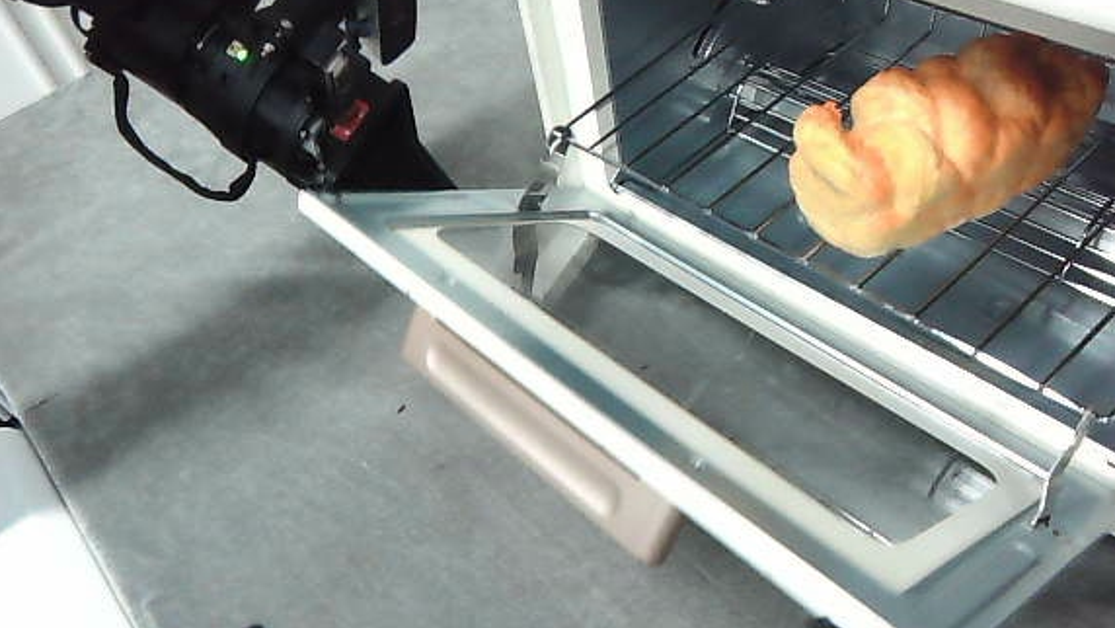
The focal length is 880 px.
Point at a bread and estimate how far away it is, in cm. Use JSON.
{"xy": [942, 135], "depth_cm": 29.7}
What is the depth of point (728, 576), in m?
0.362
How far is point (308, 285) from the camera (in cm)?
51.8
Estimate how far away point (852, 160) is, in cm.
30.4
